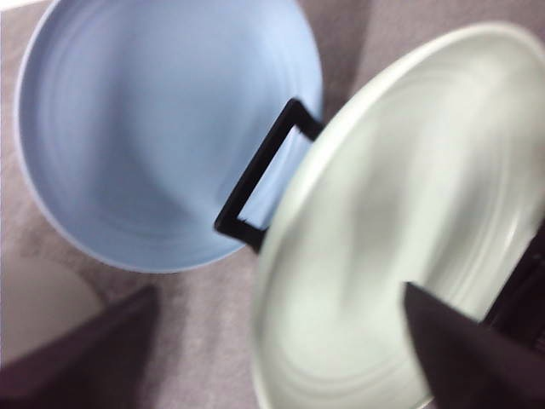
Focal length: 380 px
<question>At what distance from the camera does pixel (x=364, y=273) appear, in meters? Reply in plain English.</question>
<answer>Measured from the camera, pixel (x=364, y=273) is 0.183m away.</answer>
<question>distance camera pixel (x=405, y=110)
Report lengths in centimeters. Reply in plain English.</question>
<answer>The range from the camera to pixel (x=405, y=110) is 15.4cm.</answer>
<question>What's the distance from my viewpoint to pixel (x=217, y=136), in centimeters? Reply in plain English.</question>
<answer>Seen from the camera, pixel (x=217, y=136) lies at a depth of 27.3cm.</answer>
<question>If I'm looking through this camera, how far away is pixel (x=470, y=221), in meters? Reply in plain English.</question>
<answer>Pixel (x=470, y=221) is at a depth of 0.214m.</answer>
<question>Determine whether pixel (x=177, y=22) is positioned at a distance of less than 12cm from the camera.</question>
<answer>No.</answer>
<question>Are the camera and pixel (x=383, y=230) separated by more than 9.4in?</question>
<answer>No.</answer>
